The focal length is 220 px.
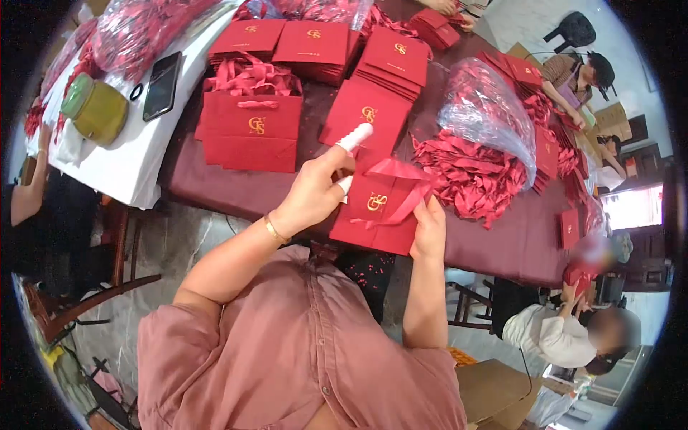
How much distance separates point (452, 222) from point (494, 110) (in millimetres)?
285

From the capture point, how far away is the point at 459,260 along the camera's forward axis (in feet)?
1.452

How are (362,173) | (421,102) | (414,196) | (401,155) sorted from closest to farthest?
(362,173) → (414,196) → (401,155) → (421,102)

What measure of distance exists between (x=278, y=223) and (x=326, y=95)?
27.2cm

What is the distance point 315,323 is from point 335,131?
32.5cm

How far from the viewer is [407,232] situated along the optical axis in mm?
333

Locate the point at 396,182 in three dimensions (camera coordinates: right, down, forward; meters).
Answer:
(0.076, -0.047, 0.313)

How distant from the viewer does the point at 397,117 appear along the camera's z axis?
0.395 meters

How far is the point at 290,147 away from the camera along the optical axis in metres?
0.342

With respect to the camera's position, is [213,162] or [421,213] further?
[213,162]

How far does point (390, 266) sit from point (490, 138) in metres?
0.433

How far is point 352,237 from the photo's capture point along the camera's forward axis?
31.6 centimetres

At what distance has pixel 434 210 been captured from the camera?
32.2 cm

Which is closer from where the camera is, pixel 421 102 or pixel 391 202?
pixel 391 202

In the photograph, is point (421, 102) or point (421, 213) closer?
point (421, 213)

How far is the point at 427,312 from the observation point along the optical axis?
32.4 cm

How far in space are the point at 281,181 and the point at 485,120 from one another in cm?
44.0

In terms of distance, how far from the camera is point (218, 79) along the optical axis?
279 millimetres

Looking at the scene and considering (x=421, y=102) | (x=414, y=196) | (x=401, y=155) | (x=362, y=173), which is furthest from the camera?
(x=421, y=102)

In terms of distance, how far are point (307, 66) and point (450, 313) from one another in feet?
5.132

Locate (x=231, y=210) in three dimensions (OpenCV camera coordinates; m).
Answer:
(-0.217, -0.007, 0.384)

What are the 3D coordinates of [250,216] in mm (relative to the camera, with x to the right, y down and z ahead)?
(-177, 4, 391)

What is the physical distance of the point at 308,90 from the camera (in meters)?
0.387
